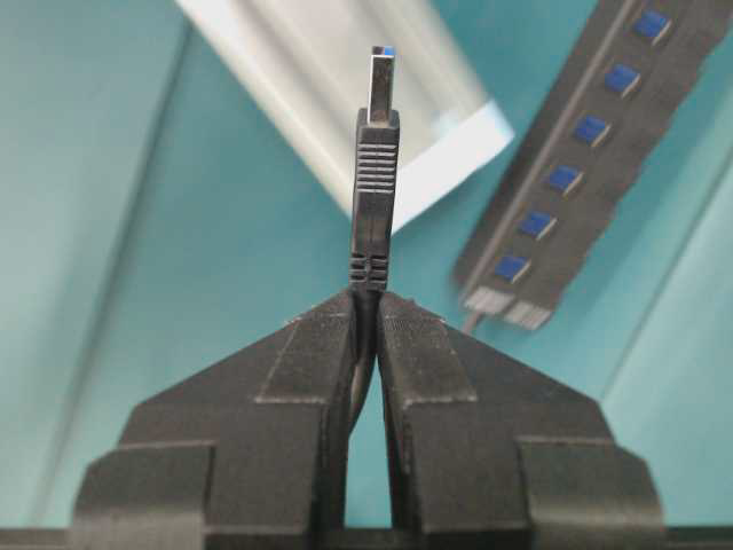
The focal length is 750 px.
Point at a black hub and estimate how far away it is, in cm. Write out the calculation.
Pixel: (578, 160)
Opposite edges: (532, 122), (632, 184)
Span in the image = √((632 − 532)² + (184 − 122)²) = 118 px
True span ≈ 4.6 cm
Depth = focal length × true span ÷ span in the image = 750 × 4.6 ÷ 118 = 29.2 cm
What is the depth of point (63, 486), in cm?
34.1
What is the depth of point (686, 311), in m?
0.36
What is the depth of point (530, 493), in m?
0.07
